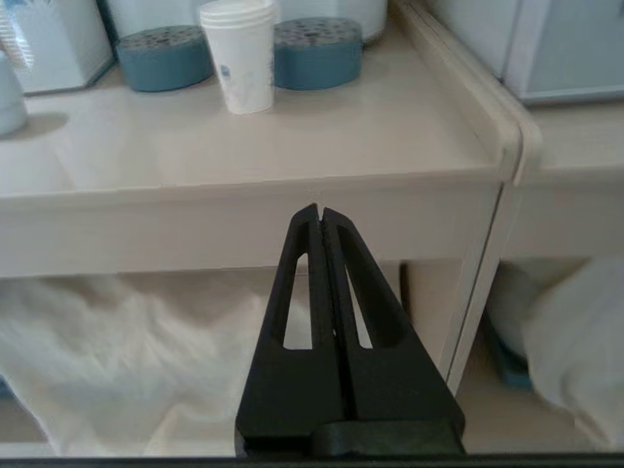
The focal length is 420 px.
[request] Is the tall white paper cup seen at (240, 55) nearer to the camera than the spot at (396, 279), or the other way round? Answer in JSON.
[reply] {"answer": "tall white paper cup seen at (240, 55)"}
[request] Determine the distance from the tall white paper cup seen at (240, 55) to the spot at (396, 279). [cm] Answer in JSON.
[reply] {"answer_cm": 40.8}
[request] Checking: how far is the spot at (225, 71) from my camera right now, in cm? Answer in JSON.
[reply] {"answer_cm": 41.9}
